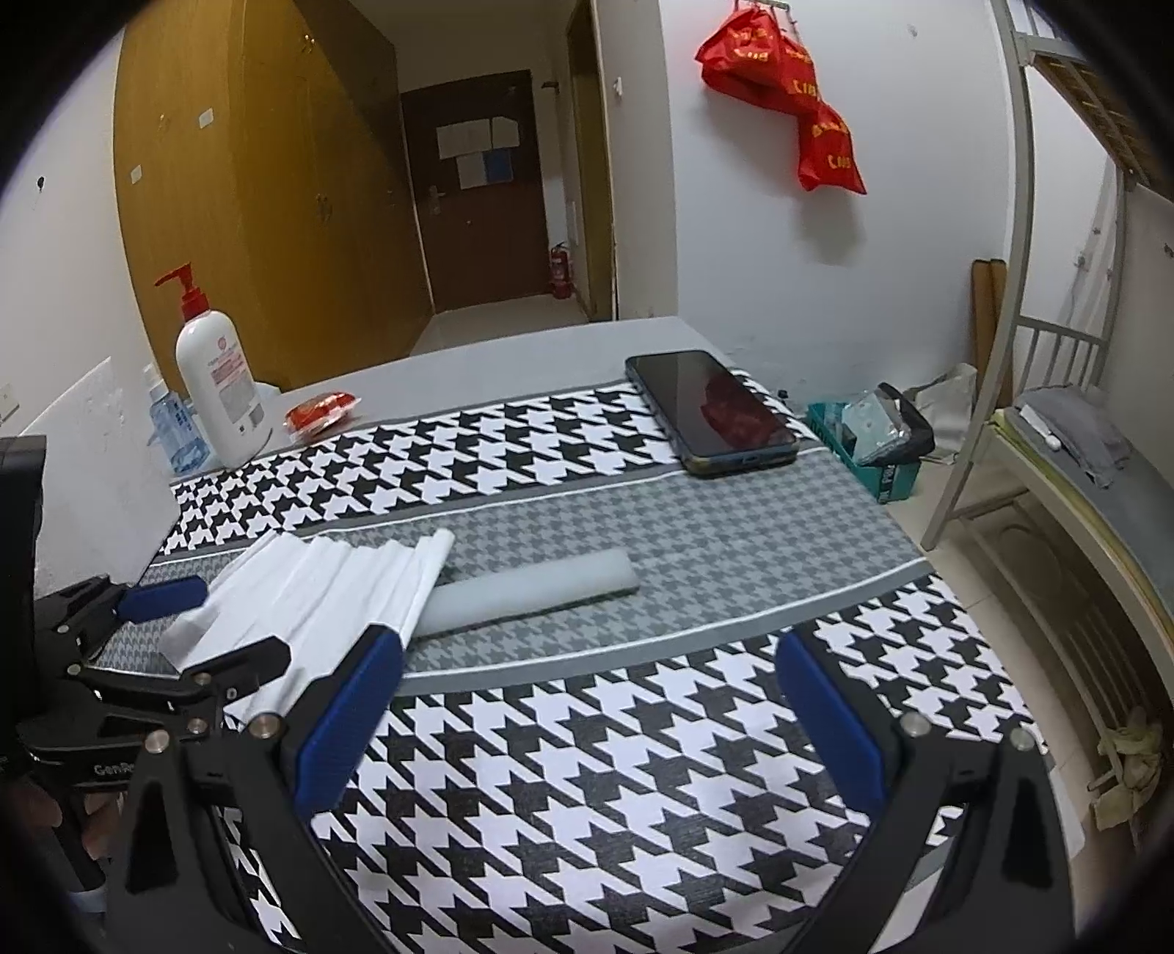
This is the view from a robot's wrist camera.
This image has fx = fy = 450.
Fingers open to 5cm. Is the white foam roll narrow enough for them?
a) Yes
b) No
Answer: a
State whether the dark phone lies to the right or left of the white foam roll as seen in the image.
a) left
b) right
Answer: b
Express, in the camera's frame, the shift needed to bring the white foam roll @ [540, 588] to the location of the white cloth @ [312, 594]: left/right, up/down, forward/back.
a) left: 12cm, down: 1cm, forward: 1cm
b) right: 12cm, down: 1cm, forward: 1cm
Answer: a
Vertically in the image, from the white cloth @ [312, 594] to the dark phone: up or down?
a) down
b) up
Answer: b
